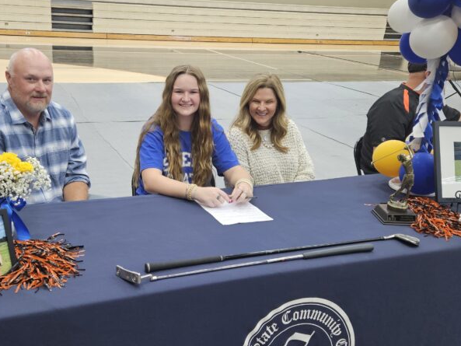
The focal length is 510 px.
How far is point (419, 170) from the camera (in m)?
2.230
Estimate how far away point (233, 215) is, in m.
2.045
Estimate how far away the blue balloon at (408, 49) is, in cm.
271.9
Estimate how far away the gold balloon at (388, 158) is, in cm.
235.7
